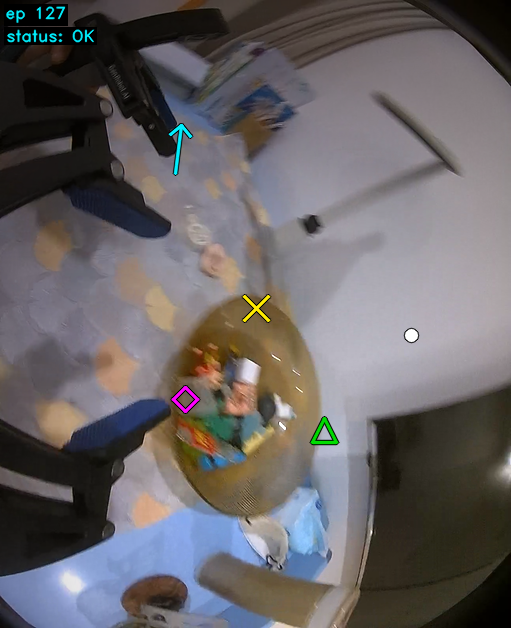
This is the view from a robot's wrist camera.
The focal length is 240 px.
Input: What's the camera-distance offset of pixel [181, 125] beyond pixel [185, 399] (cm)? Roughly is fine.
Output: 20 centimeters
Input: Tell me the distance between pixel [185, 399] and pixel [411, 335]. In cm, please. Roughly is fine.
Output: 33 centimeters
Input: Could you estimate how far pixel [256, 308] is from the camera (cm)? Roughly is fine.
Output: 31 centimeters
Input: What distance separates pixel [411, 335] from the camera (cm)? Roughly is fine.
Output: 30 centimeters
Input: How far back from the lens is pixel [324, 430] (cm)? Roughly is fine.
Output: 40 centimeters
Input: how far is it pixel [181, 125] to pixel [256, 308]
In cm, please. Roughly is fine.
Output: 47 centimeters
